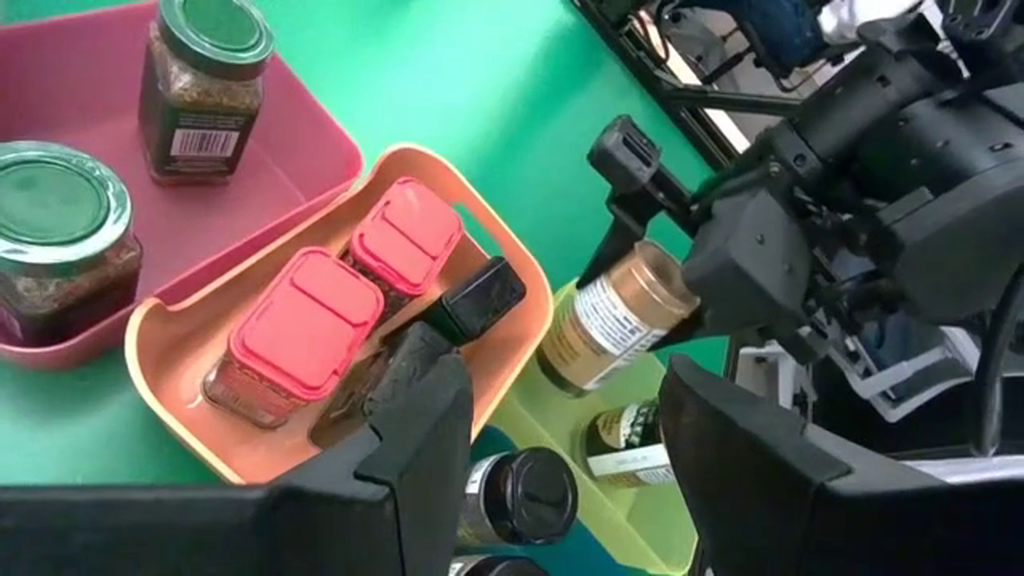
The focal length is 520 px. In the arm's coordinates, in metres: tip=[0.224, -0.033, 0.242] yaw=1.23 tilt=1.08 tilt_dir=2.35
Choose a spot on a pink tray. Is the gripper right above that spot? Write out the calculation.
Pink tray: at (69, 56)
Spot straight below the gripper: (250, 518)
Offset right in the image ≈ -0.147 m
Offset up in the image ≈ 0.183 m
Image right, in the arm's axes = (cos(yaw), sin(yaw)) = (cos(1.23), sin(1.23)) = (0.334, 0.942)
Image up, in the arm's axes = (-sin(yaw), cos(yaw)) = (-0.942, 0.334)
Move = offset right * image right + offset up * image up = -0.147 * (0.334, 0.942) + 0.183 * (-0.942, 0.334) = (-0.221, -0.077) m
Goal = tip + move = (0.224, -0.033) + (-0.221, -0.077) = (0.003, -0.110) m
Distance to move = sqrt((-0.221)^2 + (-0.077)^2) = 0.234 m
Lined up (within 0.02 m)? 0.234 >= 0.02, so no
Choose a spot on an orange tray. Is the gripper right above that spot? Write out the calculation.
Orange tray: at (176, 338)
Spot straight below the gripper: (250, 518)
Offset right in the image ≈ -0.061 m
Offset up in the image ≈ 0.071 m
Image right, in the arm's axes = (cos(yaw), sin(yaw)) = (cos(1.23), sin(1.23)) = (0.334, 0.942)
Image up, in the arm's axes = (-sin(yaw), cos(yaw)) = (-0.942, 0.334)
Move = offset right * image right + offset up * image up = -0.061 * (0.334, 0.942) + 0.071 * (-0.942, 0.334) = (-0.087, -0.034) m
Goal = tip + move = (0.224, -0.033) + (-0.087, -0.034) = (0.137, -0.067) m
Distance to move = sqrt((-0.087)^2 + (-0.034)^2) = 0.093 m
Lined up (within 0.02 m)? 0.093 >= 0.02, so no
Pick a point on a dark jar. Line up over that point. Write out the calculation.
Dark jar: at (212, 40)
Spot straight below the gripper: (250, 518)
Offset right in the image ≈ -0.095 m
Offset up in the image ≈ 0.169 m
Image right, in the arm's axes = (cos(yaw), sin(yaw)) = (cos(1.23), sin(1.23)) = (0.334, 0.942)
Image up, in the arm's axes = (-sin(yaw), cos(yaw)) = (-0.942, 0.334)
Move = offset right * image right + offset up * image up = -0.095 * (0.334, 0.942) + 0.169 * (-0.942, 0.334) = (-0.191, -0.033) m
Goal = tip + move = (0.224, -0.033) + (-0.191, -0.033) = (0.033, -0.066) m
Distance to move = sqrt((-0.191)^2 + (-0.033)^2) = 0.194 m
Lined up before moving (within 0.02 m)? 0.194 >= 0.02, so no
